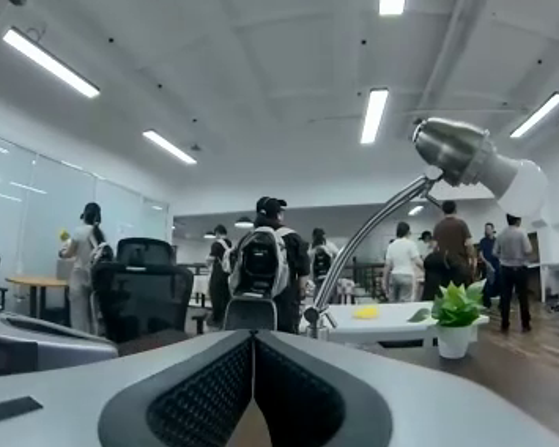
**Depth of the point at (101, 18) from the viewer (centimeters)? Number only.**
176.4

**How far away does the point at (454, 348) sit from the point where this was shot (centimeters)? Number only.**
55.9

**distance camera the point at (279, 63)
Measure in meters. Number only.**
2.824

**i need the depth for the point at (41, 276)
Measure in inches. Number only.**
87.4

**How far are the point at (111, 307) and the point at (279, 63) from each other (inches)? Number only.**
129.0

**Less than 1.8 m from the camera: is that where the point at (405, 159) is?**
No.

